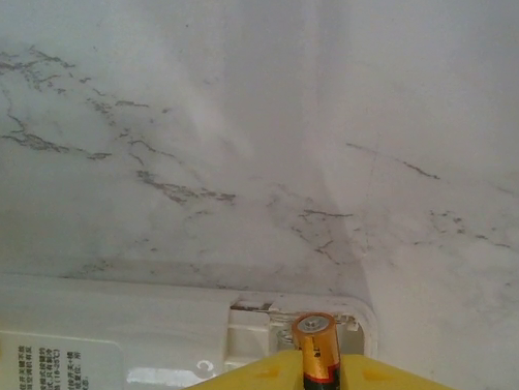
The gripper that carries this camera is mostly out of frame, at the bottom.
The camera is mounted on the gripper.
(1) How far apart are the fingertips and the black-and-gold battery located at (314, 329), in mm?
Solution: About 10 millimetres
